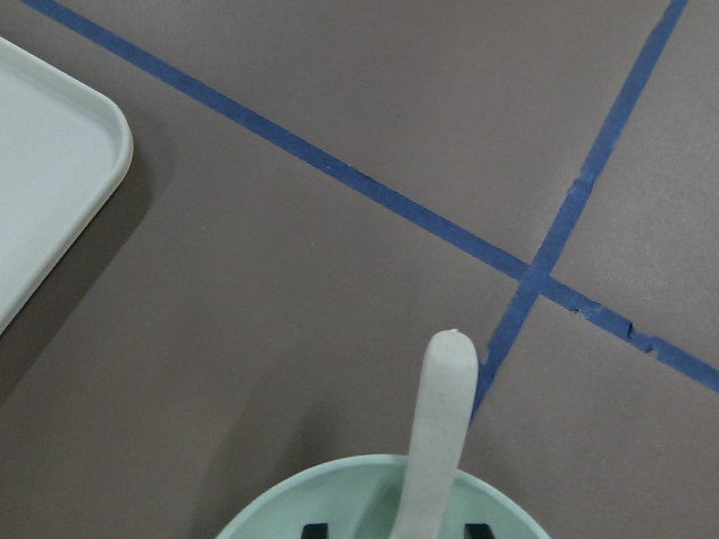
<question>Where along the depth axis is the point at 491,393, counting from the camera?
[A] 15.9 centimeters
[B] 22.9 centimeters</question>
<answer>[B]</answer>
<question>Compute the depth of the point at 93,480 in camera coordinates.
[A] 22.0 centimeters
[B] 7.3 centimeters
[C] 12.7 centimeters
[D] 38.2 centimeters</question>
<answer>[A]</answer>
<question>What depth does the camera see the point at 558,455 at?
[A] 109.4 centimeters
[B] 64.2 centimeters
[C] 37.7 centimeters
[D] 22.2 centimeters</question>
<answer>[D]</answer>
<question>How far away from the viewer does the point at 61,404 sit?
[A] 36.2 centimeters
[B] 57.1 centimeters
[C] 14.5 centimeters
[D] 22.9 centimeters</question>
<answer>[D]</answer>
<question>Calculate the distance from the point at 498,265 to the point at 54,487.
[A] 70.2 centimeters
[B] 21.7 centimeters
[C] 39.0 centimeters
[D] 126.4 centimeters</question>
<answer>[B]</answer>
<question>Please estimate how far the point at 61,404 lies from the point at 558,455.
[A] 21.7 centimeters
[B] 11.1 centimeters</question>
<answer>[A]</answer>
<question>What's the camera's distance to the point at 565,481?
[A] 5.0 centimeters
[B] 21.9 centimeters
[C] 46.0 centimeters
[D] 10.4 centimeters</question>
<answer>[B]</answer>
